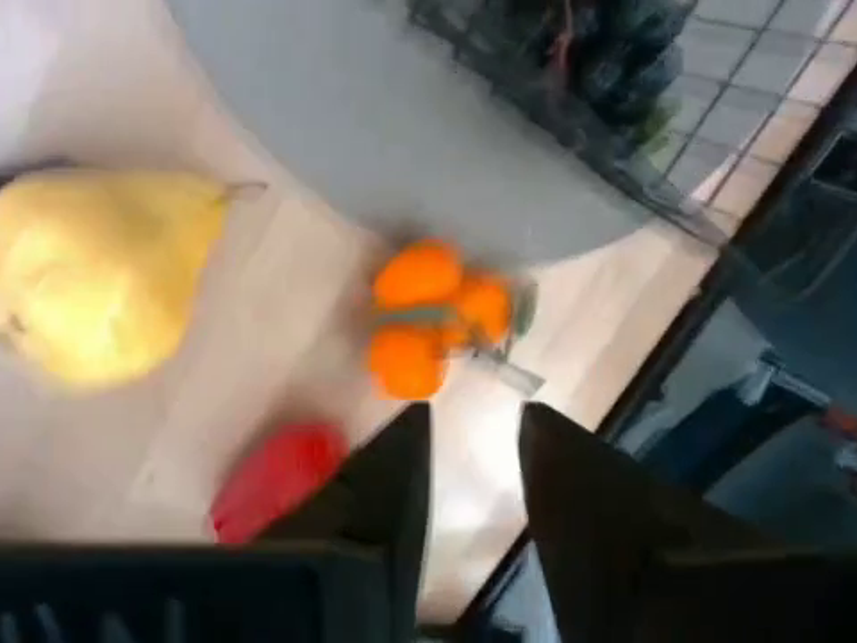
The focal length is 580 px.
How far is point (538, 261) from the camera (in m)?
0.342
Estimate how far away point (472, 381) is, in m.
0.365
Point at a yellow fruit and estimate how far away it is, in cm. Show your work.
Pixel: (90, 238)
Edges: (92, 387), (99, 171)
Apparent size = sqrt((99 - 92)^2 + (387 - 171)^2) = 216 px
Physical size: about 7.5 cm
Distance = focal length * physical size / apparent size = 580 * 7.5 / 216 = 20.1 cm
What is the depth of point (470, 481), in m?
0.407
